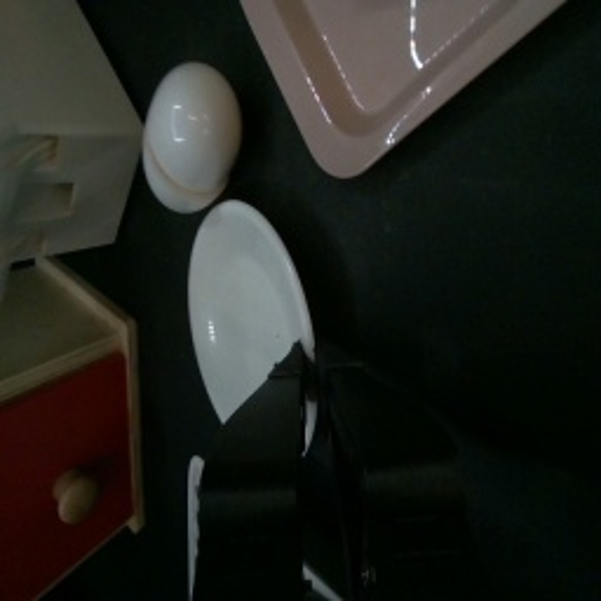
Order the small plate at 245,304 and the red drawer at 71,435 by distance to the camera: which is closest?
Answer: small plate
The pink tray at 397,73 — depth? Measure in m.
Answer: 0.119
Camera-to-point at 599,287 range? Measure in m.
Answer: 0.100
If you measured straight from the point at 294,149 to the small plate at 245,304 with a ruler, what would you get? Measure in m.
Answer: 0.058
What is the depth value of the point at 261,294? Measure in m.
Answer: 0.165
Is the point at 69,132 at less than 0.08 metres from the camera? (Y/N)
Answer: N
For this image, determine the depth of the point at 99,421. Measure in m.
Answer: 0.246
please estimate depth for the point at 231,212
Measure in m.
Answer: 0.154
